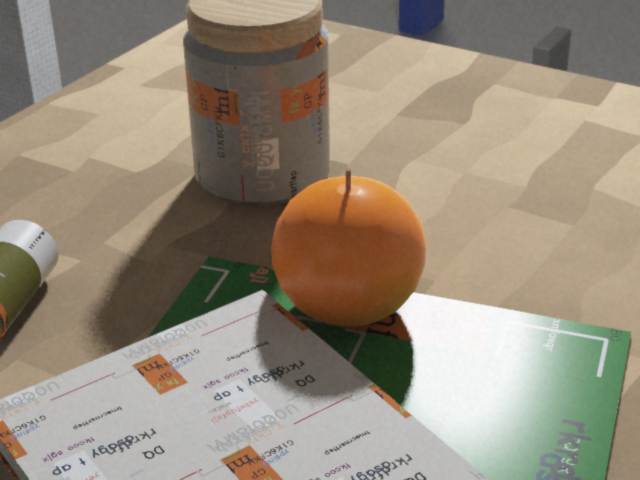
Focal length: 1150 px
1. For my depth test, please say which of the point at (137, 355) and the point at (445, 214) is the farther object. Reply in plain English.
Between the point at (137, 355) and the point at (445, 214), the one lying at greater depth is the point at (445, 214).
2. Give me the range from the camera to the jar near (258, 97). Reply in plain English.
From where the picture was taken, the jar near (258, 97) is about 0.599 metres away.
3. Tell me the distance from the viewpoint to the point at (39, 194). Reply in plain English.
The distance between the lens and the point at (39, 194) is 0.656 metres.
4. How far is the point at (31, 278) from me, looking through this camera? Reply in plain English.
The camera's distance to the point at (31, 278) comes out to 0.550 metres.
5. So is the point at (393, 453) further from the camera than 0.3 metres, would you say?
Yep.
